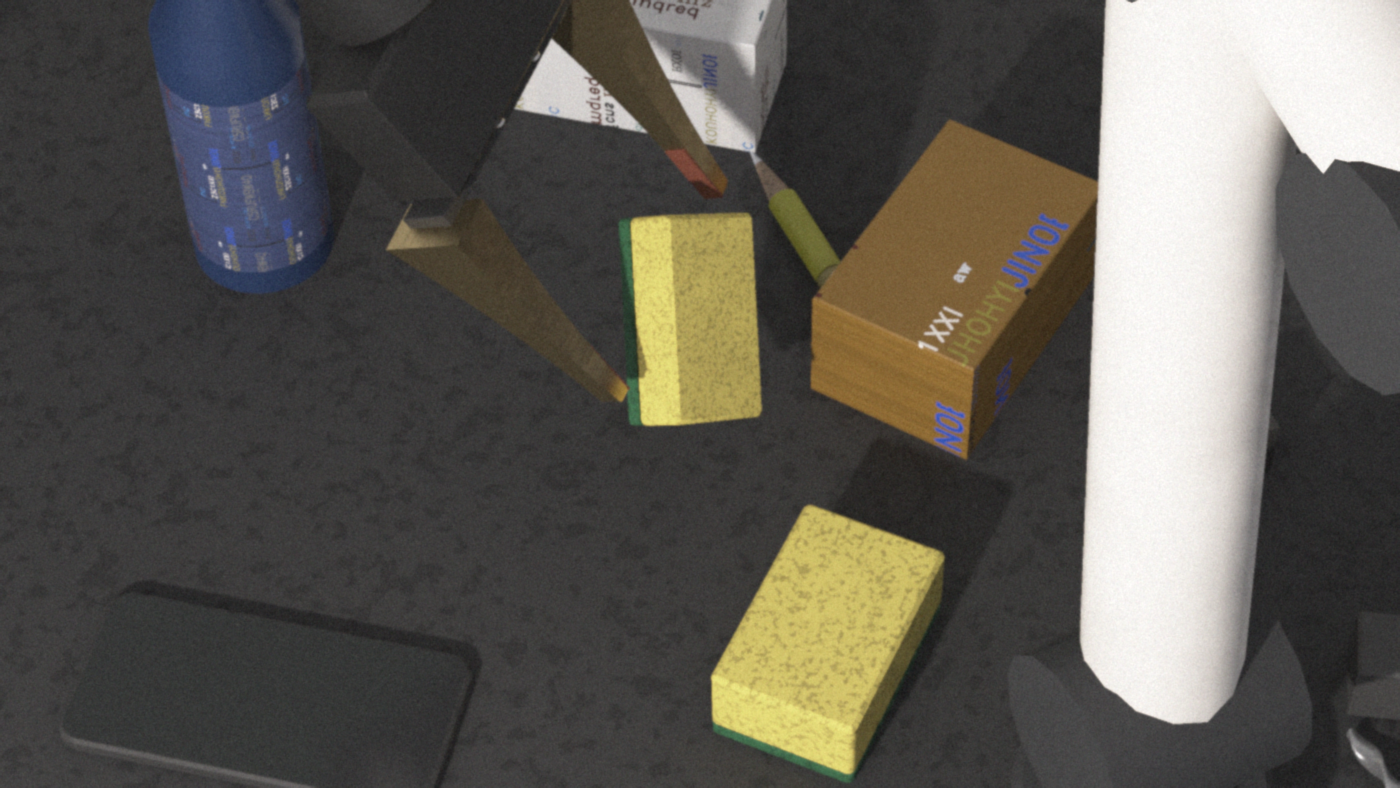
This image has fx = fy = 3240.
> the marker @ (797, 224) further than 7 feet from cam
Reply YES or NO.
NO.
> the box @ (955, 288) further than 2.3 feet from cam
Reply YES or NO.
YES.
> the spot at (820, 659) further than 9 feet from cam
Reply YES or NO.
NO.
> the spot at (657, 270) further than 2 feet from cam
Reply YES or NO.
YES.
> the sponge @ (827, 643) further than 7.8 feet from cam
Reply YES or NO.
NO.
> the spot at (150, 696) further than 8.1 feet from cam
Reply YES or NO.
NO.
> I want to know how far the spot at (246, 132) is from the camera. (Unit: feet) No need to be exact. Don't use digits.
Five feet.
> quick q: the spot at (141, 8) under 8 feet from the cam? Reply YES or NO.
YES.
